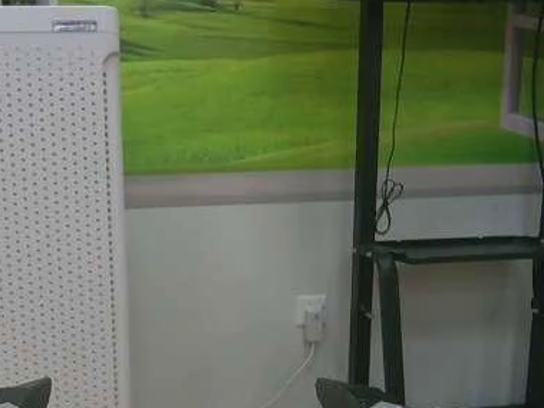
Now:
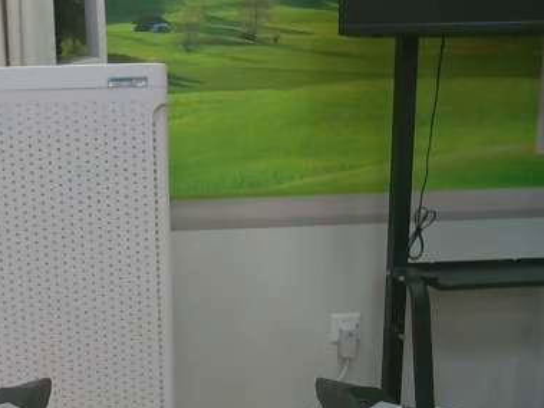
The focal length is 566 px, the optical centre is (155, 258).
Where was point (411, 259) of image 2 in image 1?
[378, 234]
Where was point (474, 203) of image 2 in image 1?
[439, 180]
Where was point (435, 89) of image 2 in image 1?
[400, 60]
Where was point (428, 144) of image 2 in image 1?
[393, 118]
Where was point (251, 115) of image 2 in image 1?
[212, 86]
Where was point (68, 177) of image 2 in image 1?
[9, 131]
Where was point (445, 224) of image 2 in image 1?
[410, 202]
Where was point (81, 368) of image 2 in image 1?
[25, 346]
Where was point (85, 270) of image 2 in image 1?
[29, 236]
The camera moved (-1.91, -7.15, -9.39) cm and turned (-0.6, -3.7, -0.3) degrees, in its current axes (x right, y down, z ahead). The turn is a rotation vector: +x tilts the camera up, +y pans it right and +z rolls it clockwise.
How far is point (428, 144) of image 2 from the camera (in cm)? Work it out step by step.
Same point in image 1: (393, 118)
Lens distortion: small
Without the rotation = (393, 118) rotated by (0.6, 3.7, 0.3) degrees = (439, 109)
Parallax in y = 109 - 144 = -35 px
Pixels from centre = 109 - 258 = -149 px
Depth = (focal length * move down - pixels from centre * move ahead) / parallax = (566 * (-7.15) - (-149) * (-9.39)) / (-35) = (-4046.9 - 1399.11) / (-35) = -5446.01 / (-35) = 155.6 cm
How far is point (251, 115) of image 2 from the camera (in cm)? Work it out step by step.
Same point in image 1: (212, 86)
Lens distortion: small
Without the rotation = (212, 86) rotated by (0.6, 3.7, 0.3) degrees = (250, 78)
Parallax in y = 78 - 115 = -37 px
Pixels from centre = 78 - 258 = -180 px
Depth = (focal length * move down - pixels from centre * move ahead) / parallax = (566 * (-7.15) - (-180) * (-9.39)) / (-37) = (-4046.9 - 1690.2) / (-37) = -5737.1 / (-37) = 155.1 cm
